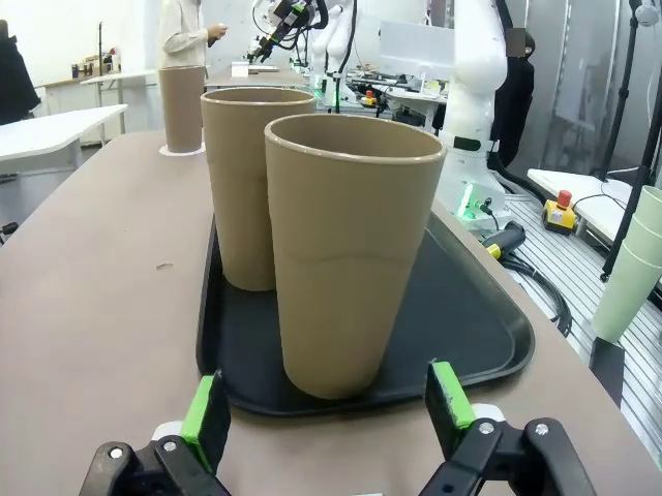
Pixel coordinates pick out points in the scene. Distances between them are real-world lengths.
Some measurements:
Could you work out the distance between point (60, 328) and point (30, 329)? About 3.2 centimeters.
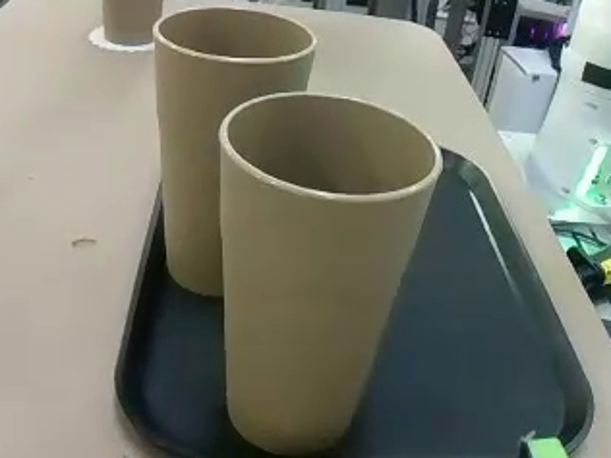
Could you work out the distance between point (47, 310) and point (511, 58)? About 209.8 centimeters.
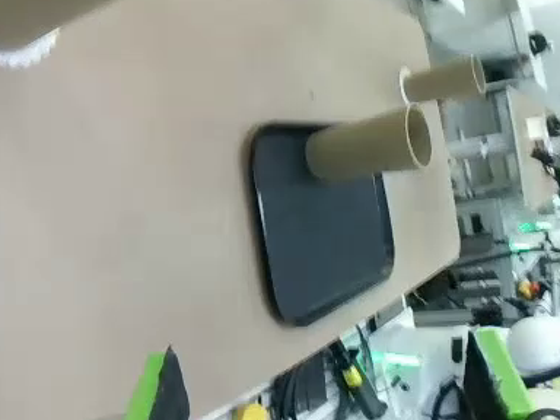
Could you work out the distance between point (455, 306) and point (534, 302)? About 43.1 centimeters.
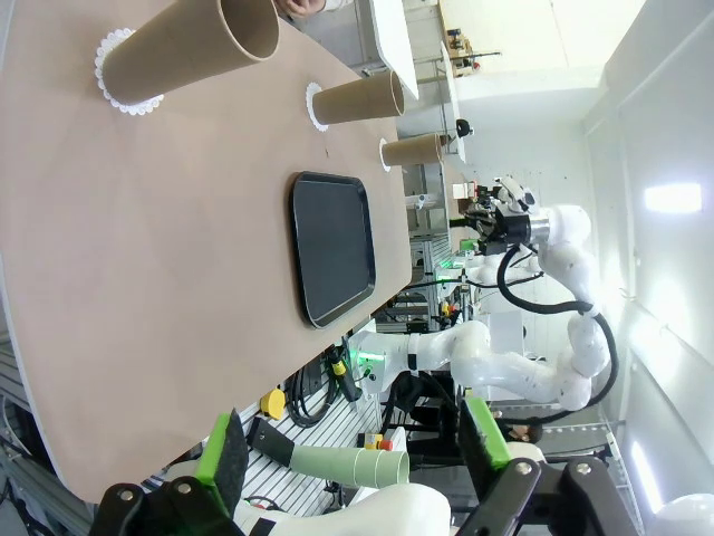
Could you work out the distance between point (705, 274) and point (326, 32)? About 310.4 centimeters.
